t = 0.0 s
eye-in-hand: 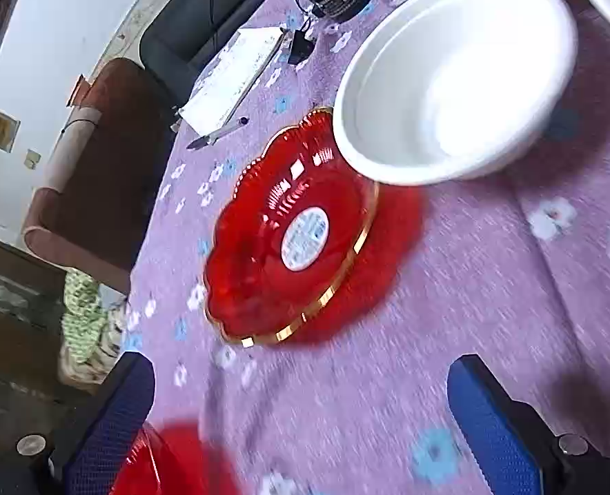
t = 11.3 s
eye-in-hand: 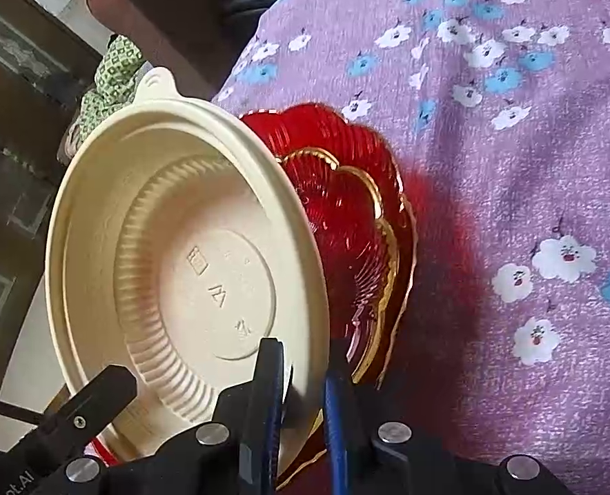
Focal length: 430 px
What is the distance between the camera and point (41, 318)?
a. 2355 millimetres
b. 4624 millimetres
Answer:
a.
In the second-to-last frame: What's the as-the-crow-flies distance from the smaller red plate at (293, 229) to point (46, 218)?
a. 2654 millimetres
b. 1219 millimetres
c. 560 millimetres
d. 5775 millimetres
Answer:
b.
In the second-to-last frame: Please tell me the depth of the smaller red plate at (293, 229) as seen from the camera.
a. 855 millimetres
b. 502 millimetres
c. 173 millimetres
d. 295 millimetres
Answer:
d.
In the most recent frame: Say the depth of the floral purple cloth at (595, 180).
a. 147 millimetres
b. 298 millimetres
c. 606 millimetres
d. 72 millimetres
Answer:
a.
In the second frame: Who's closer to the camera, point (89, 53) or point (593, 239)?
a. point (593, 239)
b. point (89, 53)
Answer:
a.
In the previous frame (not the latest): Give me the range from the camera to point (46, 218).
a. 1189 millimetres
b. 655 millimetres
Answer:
a.
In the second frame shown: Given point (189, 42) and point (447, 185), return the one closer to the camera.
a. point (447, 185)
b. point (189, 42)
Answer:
a.
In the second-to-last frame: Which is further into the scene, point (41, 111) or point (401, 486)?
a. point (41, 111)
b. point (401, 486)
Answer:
a.
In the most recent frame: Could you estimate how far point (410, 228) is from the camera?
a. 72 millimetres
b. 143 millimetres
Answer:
b.
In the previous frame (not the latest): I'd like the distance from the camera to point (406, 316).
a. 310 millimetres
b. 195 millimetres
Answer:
b.
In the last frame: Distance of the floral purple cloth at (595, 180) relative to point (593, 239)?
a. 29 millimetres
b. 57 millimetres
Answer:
a.
